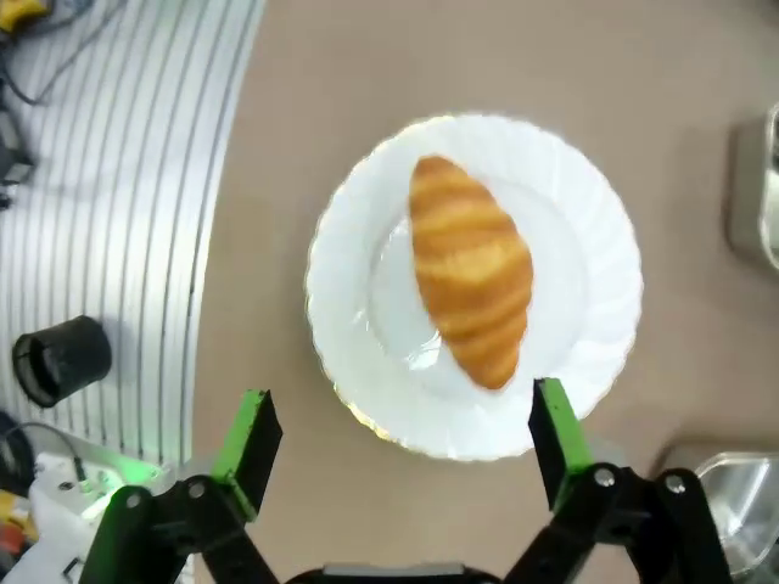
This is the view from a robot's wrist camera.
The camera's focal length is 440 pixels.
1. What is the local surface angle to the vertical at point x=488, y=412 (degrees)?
about 82°
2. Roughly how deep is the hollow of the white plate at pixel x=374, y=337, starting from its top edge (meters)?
about 0.010 meters
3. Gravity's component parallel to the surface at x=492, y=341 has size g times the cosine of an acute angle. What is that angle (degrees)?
about 69°
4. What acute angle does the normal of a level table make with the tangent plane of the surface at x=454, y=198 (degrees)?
about 72°
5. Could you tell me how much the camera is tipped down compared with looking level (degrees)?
about 83°
